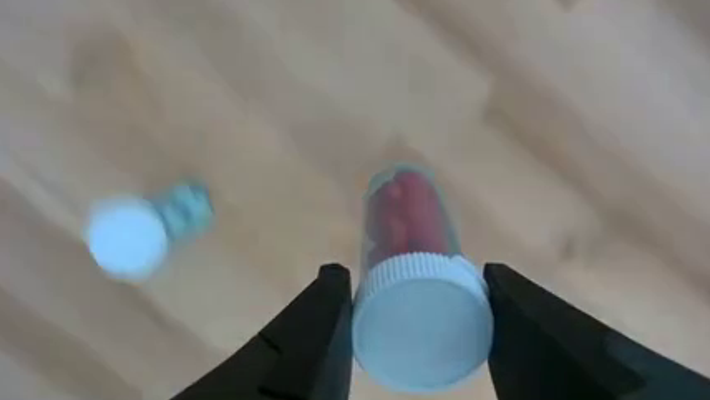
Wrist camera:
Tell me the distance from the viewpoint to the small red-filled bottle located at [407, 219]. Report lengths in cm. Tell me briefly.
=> 12.0 cm.
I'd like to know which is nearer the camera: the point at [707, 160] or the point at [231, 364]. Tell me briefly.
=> The point at [231, 364] sits closer.
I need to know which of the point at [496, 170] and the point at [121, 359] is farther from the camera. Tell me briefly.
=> The point at [121, 359], by depth.
